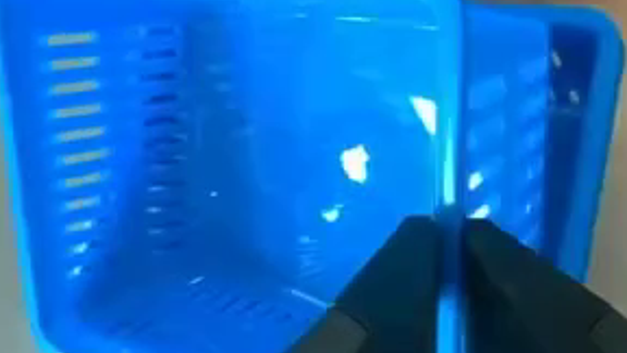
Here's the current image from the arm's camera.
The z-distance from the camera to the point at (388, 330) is 6.9 cm.
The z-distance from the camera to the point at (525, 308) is 7.3 cm.
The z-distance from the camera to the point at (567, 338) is 6.6 cm.
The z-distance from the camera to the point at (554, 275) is 8.1 cm.
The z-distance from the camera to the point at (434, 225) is 10.1 cm.
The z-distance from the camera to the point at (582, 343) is 6.5 cm.
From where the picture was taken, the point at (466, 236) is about 9.6 cm away.
